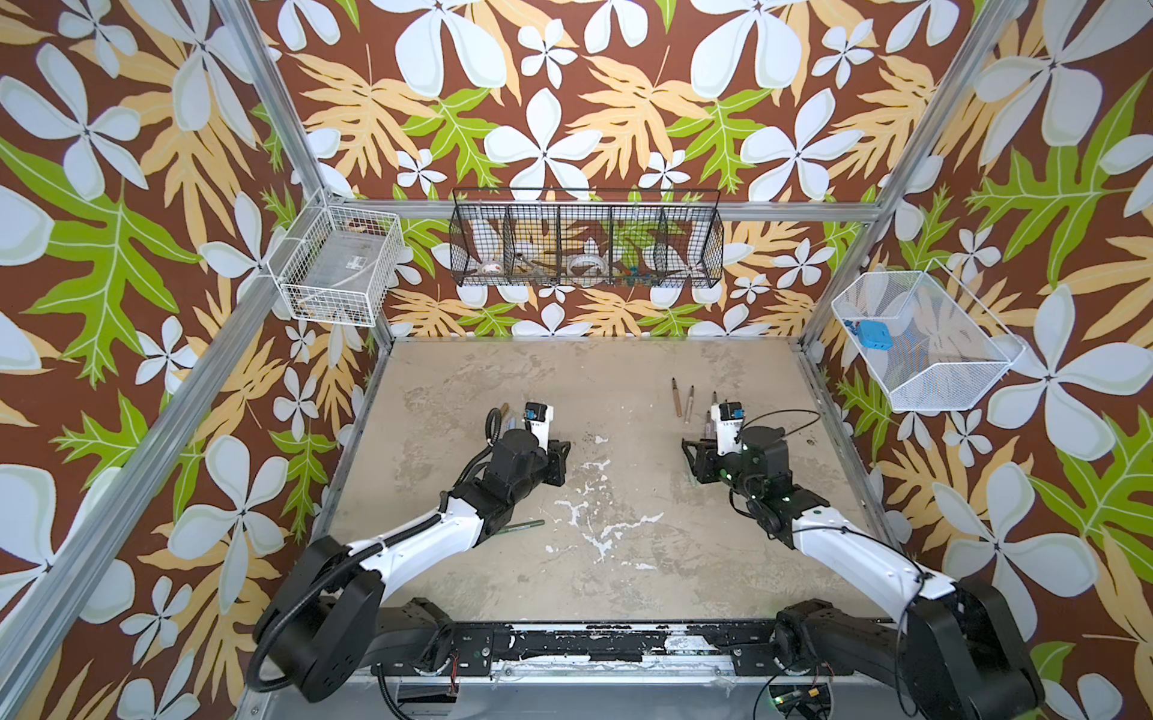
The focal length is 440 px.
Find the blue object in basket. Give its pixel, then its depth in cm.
(872, 334), 87.2 cm
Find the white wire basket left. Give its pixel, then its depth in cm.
(337, 264), 86.9 cm
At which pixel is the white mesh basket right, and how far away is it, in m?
(946, 348), 0.793 m
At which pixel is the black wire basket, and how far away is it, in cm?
(510, 237), 97.9 cm
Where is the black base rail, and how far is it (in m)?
(737, 651), 0.752 m
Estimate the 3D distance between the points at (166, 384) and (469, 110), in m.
0.65
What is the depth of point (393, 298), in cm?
115.6
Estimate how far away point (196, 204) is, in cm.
63.5
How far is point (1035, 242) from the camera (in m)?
0.64
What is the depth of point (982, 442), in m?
0.72
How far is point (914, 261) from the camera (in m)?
0.87
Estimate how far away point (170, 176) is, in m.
0.59
